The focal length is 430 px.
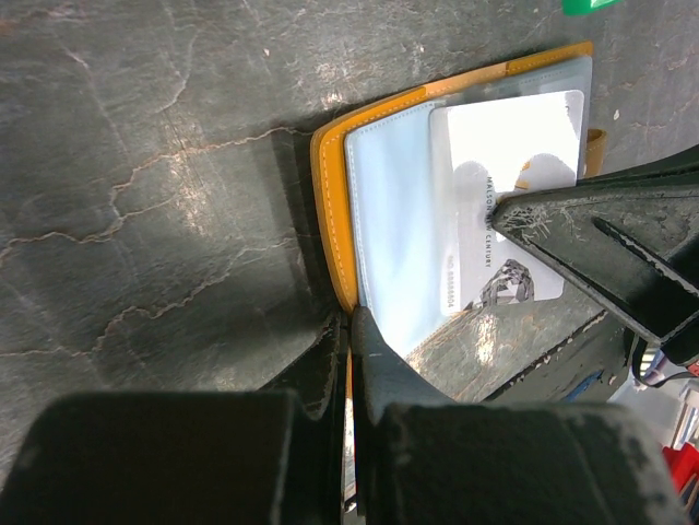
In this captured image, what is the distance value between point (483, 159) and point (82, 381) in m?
0.144

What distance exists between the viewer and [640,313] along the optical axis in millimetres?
167

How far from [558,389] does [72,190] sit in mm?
336

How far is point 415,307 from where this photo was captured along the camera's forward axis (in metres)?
0.166

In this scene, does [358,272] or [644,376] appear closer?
[358,272]

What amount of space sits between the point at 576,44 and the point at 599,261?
0.096 m

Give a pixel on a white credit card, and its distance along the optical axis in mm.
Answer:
(513, 153), 162 mm

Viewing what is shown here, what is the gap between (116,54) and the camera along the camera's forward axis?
9.0cm

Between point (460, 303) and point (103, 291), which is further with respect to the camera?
point (460, 303)

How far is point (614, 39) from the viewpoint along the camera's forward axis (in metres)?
0.226

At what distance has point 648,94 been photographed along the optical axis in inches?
10.84

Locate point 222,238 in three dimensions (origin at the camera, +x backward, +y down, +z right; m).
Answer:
(-0.117, -0.007, -0.037)

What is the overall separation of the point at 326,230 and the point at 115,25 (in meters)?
0.071

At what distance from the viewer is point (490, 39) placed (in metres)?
0.163

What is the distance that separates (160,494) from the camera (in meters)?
0.029

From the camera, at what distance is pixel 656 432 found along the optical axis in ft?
2.177

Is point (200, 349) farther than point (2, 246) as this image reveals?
Yes

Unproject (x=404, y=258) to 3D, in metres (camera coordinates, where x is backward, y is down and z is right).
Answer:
(-0.154, -0.002, 0.017)
